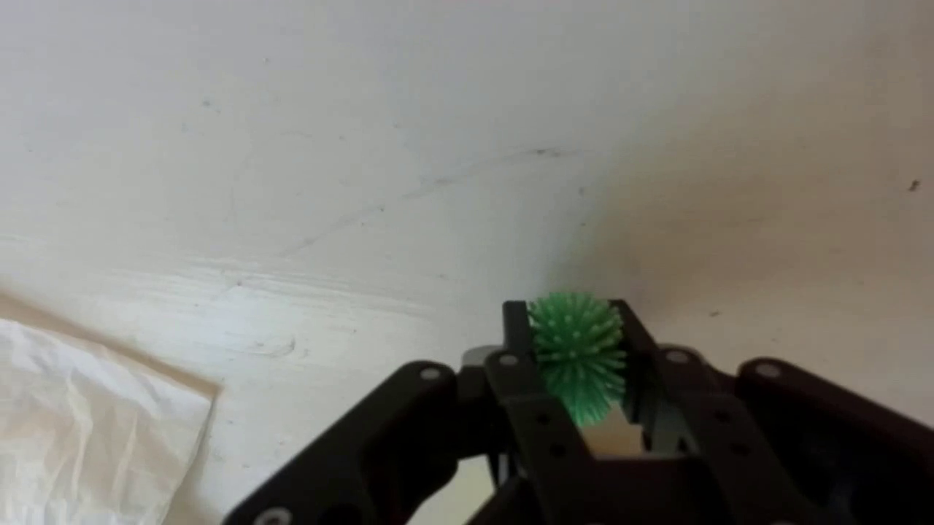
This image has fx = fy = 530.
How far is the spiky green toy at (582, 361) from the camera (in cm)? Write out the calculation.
Actual span: about 3.8 cm
Edge pixels: (570, 292), (594, 423)
Span in the image = sqrt((594 - 570)^2 + (423 - 292)^2) = 133 px
Depth = focal length * actual span / span in the image = 530 * 3.8 / 133 = 15.1 cm
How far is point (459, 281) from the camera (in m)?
0.191
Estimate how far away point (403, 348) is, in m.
0.198
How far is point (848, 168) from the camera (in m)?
0.172
